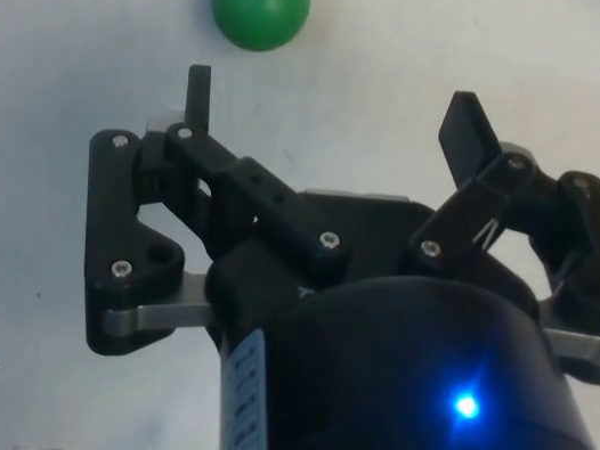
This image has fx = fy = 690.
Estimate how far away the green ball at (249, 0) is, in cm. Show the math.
Actual span ≈ 4.2 cm
Edge pixels: (212, 0), (309, 0)
Span in pixels = 309 − 212 = 97 px
Distance from the camera = focal length × actual span ÷ span in pixels = 690 × 4.2 ÷ 97 = 29.9 cm
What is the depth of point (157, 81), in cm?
36.0
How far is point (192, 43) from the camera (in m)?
0.346
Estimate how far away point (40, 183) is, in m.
0.403
